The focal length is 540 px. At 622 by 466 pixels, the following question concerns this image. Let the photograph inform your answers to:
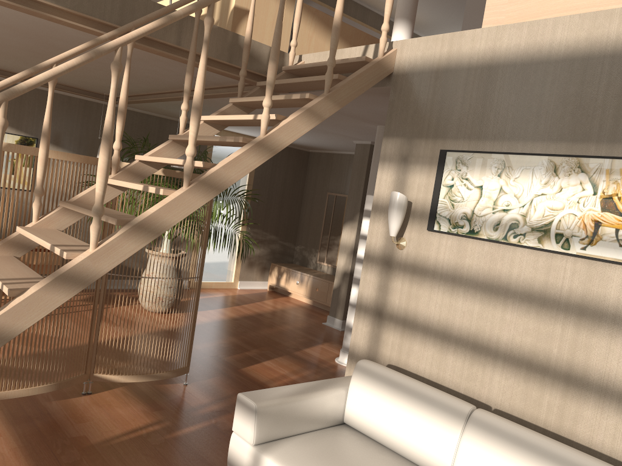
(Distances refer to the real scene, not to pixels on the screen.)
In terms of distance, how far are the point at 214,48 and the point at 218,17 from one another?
1.60m

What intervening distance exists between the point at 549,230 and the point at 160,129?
582 cm

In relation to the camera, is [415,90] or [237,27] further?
[237,27]

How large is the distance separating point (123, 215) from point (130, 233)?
0.31 metres

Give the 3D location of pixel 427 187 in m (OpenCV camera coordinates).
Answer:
(0.71, -0.28, 3.28)

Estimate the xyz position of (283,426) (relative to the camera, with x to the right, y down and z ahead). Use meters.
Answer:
(-0.13, 0.97, 2.69)

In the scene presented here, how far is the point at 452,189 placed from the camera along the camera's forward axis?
3.13 meters

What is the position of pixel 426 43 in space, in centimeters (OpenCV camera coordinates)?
(72, -118, 336)

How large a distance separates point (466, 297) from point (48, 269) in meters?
2.53

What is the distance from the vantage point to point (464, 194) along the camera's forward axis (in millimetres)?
3071

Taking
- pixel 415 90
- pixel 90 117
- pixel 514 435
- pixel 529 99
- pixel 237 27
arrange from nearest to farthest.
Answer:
pixel 514 435 → pixel 529 99 → pixel 415 90 → pixel 237 27 → pixel 90 117

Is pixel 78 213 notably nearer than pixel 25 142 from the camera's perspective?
Yes

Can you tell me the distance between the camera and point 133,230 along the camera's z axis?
2.52m

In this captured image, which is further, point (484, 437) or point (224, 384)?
point (224, 384)

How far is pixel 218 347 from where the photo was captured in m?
5.33

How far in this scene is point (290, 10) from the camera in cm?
545

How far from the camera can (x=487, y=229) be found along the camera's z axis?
9.68ft

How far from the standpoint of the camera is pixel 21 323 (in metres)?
2.26

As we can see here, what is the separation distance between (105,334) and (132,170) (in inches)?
93.5

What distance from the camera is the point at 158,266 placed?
20.2 ft

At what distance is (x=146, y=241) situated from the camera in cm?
257

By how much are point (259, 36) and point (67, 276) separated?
3639mm

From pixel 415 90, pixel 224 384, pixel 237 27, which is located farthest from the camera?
pixel 237 27
